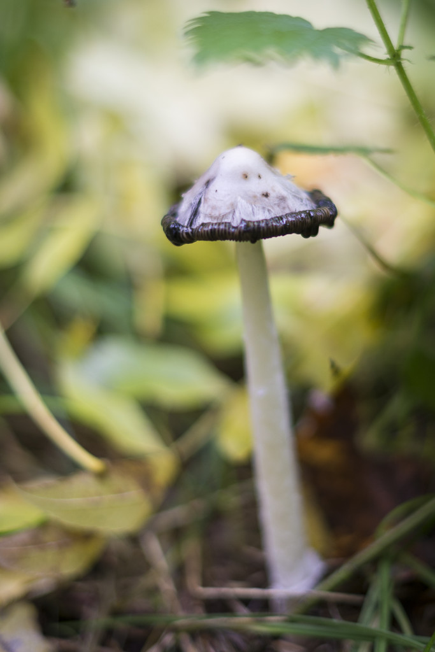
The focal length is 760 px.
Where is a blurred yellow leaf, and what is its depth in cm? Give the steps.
Location: (92, 500)
Endpoints: (20, 490), (151, 507)
Size in pixels = √((151 - 20)² + (507 - 490)²) = 132 px
Actual size ≈ 4.7 cm
Distance = focal length × actual size / size in pixels = 760 × 4.7 / 132 = 27.1 cm
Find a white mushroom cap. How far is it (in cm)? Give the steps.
Location: (241, 192)
Endpoints: (183, 197), (306, 192)
Size in pixels = √((306 - 183)² + (197 - 192)²) = 123 px
Actual size ≈ 3.4 cm
Distance = focal length × actual size / size in pixels = 760 × 3.4 / 123 = 21.0 cm
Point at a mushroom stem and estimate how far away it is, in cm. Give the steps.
Location: (272, 433)
Endpoints: (246, 243), (296, 593)
Size in pixels = √((296 - 246)² + (593 - 243)²) = 354 px
Actual size ≈ 11.7 cm
Distance = focal length × actual size / size in pixels = 760 × 11.7 / 354 = 25.1 cm
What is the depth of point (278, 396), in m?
0.249
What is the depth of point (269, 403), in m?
0.248
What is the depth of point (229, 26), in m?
0.192
